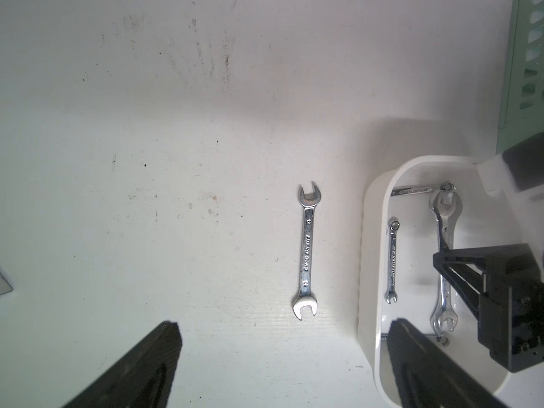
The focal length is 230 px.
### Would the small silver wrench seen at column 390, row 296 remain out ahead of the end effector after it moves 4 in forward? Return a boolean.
True

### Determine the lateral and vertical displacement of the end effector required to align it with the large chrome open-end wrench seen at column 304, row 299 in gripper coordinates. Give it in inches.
0.8 in to the right, 5.3 in down

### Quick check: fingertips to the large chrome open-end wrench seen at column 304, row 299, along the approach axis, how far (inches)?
5.2 in

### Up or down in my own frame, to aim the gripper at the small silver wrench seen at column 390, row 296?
Down

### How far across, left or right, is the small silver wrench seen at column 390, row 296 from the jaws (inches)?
5.2 in to the right

